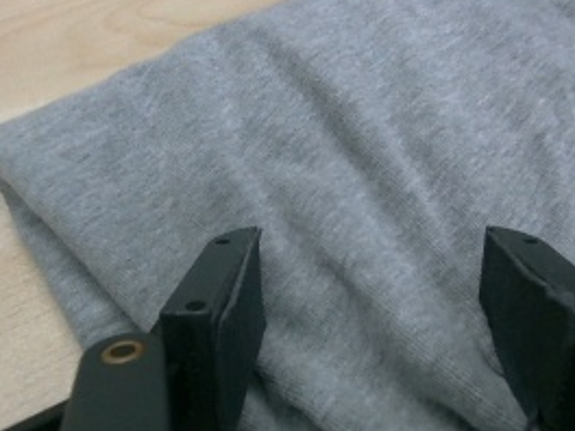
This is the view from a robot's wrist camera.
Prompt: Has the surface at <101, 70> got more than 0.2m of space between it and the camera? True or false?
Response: false

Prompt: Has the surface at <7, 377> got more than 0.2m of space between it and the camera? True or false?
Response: false

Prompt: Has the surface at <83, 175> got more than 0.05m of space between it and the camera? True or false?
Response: true

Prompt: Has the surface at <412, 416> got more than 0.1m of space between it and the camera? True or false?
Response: false

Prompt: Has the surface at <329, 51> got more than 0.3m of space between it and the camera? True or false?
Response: false

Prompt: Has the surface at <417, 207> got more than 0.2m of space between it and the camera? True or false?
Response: false

